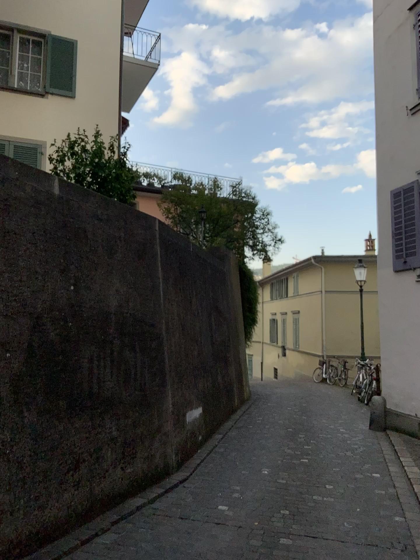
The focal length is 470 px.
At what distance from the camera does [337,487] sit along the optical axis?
4613 millimetres

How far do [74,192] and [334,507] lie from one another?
11.6 feet

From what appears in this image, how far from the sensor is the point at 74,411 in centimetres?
364

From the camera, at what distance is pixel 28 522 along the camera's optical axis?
9.98 feet

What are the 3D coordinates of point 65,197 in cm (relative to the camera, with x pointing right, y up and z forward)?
(-119, 67, 385)

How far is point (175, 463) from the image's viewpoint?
498cm

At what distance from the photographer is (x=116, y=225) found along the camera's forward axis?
4.46 m

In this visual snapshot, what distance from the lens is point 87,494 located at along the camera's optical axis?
12.0 ft

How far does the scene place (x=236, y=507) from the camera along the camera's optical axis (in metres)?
4.03

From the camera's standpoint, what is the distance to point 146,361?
15.6 feet

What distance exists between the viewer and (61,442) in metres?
3.44

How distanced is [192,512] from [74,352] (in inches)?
65.3

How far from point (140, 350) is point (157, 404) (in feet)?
2.11

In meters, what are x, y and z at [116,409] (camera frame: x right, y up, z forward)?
(-0.84, -1.16, 4.17)

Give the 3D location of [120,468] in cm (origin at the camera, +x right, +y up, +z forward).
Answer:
(-79, -166, 410)
